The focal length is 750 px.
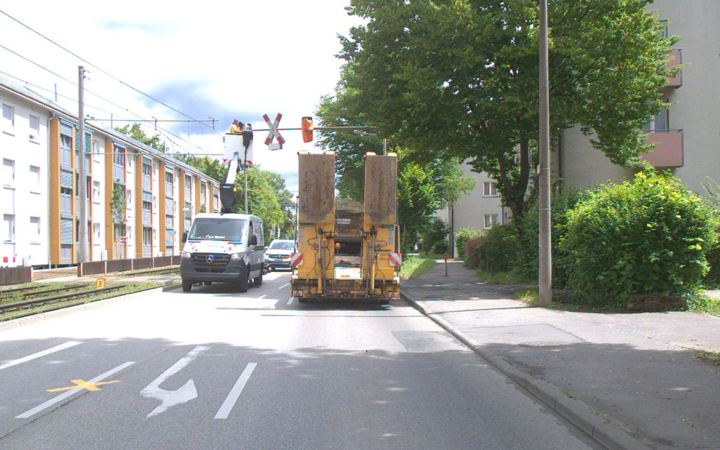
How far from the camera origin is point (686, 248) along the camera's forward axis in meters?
15.4

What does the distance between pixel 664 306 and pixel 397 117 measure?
1297 centimetres

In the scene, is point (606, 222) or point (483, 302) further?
point (483, 302)

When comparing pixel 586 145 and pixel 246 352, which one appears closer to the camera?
pixel 246 352

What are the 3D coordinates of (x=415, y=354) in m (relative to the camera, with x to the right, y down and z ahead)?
(0.78, 1.72, 10.51)

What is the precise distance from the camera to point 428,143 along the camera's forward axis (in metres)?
23.5

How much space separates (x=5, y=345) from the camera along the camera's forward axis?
1086 cm

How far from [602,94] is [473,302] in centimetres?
700

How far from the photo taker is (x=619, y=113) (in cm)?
2250

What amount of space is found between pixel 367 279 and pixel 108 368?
8.62 metres

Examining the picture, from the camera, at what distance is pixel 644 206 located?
1562 cm

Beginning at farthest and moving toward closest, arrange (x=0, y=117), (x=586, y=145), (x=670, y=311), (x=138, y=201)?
(x=138, y=201)
(x=0, y=117)
(x=586, y=145)
(x=670, y=311)

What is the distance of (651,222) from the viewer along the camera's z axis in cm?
1549

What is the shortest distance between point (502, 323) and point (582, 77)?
36.2 ft

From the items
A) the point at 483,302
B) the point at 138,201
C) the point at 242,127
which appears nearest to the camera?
the point at 483,302

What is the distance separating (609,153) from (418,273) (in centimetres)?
1133

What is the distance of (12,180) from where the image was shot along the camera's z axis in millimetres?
38463

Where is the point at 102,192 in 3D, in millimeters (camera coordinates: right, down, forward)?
(-17488, -2128, 51002)

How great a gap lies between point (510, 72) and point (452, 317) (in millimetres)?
9930

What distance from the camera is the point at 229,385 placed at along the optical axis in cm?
813

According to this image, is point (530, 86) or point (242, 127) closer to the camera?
point (530, 86)

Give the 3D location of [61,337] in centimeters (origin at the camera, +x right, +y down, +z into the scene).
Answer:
(-473, 169, 1185)

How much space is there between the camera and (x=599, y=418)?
6.27 meters
